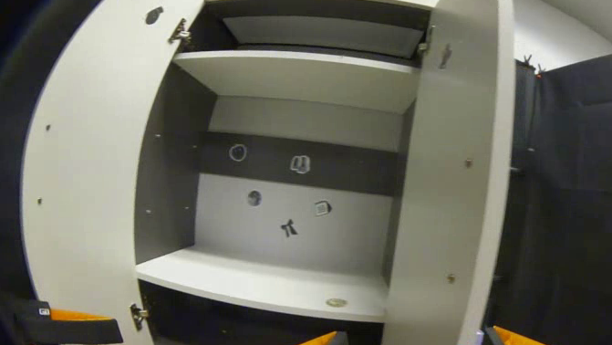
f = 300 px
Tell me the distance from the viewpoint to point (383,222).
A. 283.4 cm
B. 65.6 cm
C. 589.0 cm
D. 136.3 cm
B

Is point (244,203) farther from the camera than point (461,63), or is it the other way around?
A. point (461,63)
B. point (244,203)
B

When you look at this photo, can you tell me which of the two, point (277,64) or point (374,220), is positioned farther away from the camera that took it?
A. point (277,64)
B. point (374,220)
B

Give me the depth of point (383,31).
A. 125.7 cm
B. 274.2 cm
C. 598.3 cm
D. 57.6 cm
D

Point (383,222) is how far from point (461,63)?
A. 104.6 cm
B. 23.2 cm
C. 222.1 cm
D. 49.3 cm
D

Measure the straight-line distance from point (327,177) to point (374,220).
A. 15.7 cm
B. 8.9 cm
A

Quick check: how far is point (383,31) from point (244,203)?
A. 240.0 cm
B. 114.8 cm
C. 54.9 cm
C

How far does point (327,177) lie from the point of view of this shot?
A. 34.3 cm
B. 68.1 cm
B

